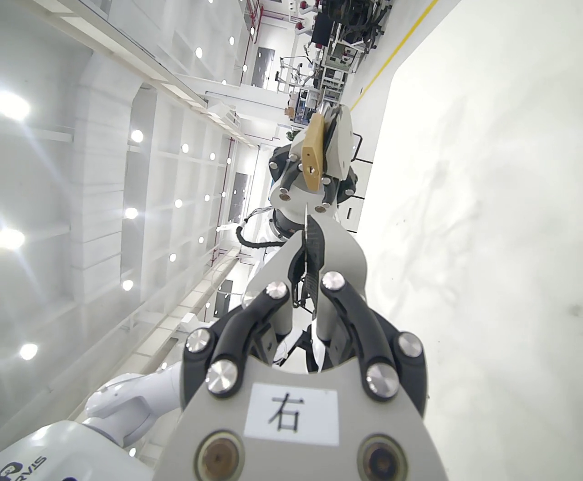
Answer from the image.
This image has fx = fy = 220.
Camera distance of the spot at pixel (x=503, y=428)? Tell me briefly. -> The range from the camera to the spot at pixel (x=503, y=428) is 14.3 centimetres.
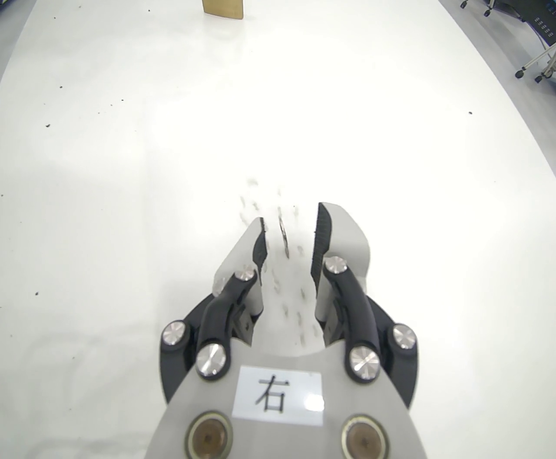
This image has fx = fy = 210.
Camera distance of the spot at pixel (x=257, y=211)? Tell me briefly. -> The range from the camera to the spot at pixel (x=257, y=211) is 15.2 centimetres.
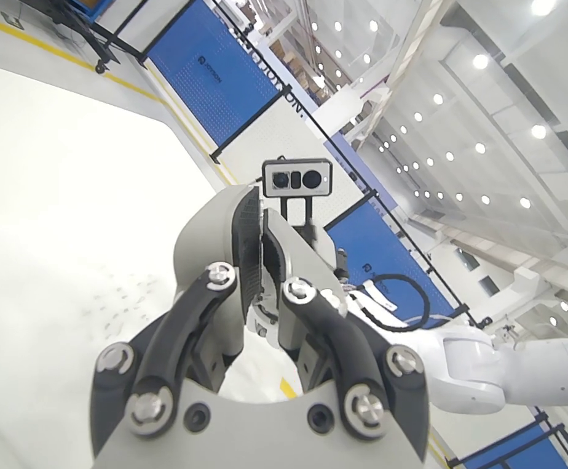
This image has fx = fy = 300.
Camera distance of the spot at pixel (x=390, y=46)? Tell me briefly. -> The range from the camera to the spot at pixel (x=390, y=46) is 470.0 centimetres.
